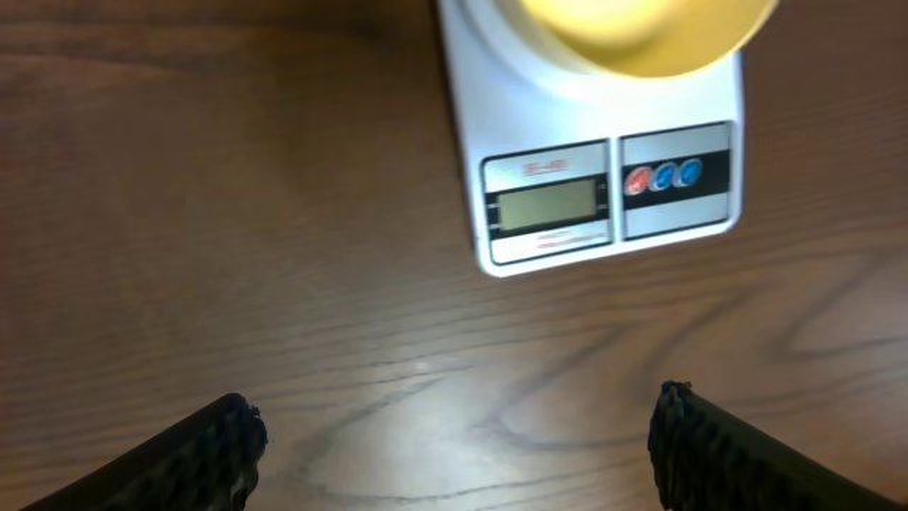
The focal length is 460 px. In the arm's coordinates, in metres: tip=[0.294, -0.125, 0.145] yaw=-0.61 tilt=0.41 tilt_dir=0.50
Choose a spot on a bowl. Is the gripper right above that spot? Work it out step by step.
Bowl: pixel (646, 29)
Where the gripper would land: (400, 293)
Error right in the image: about 0.108 m
Error up in the image: about 0.127 m
Image right, in the arm's axes = (cos(yaw), sin(yaw)) = (cos(-0.61), sin(-0.61)) = (0.820, -0.573)
Image up, in the arm's axes = (-sin(yaw), cos(yaw)) = (0.573, 0.820)
Move = error right * image right + error up * image up = 0.108 * (0.820, -0.573) + 0.127 * (0.573, 0.820) = (0.161, 0.042) m
Goal = tip + move = (0.294, -0.125) + (0.161, 0.042) = (0.455, -0.083) m
Length of the move = sqrt(0.161^2 + 0.042^2) = 0.166 m
Lined up (within 0.02 m)? 0.166 >= 0.02, so no
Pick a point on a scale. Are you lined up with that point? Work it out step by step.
Scale: pixel (596, 199)
Where the gripper would land: (400, 293)
Error right in the image: about 0.099 m
Error up in the image: about 0.050 m
Image right, in the arm's axes = (cos(yaw), sin(yaw)) = (cos(-0.61), sin(-0.61)) = (0.820, -0.573)
Image up, in the arm's axes = (-sin(yaw), cos(yaw)) = (0.573, 0.820)
Move = error right * image right + error up * image up = 0.099 * (0.820, -0.573) + 0.050 * (0.573, 0.820) = (0.110, -0.016) m
Goal = tip + move = (0.294, -0.125) + (0.110, -0.016) = (0.404, -0.141) m
Length of the move = sqrt(0.110^2 + (-0.016)^2) = 0.111 m
Lined up (within 0.02 m)? 0.111 >= 0.02, so no
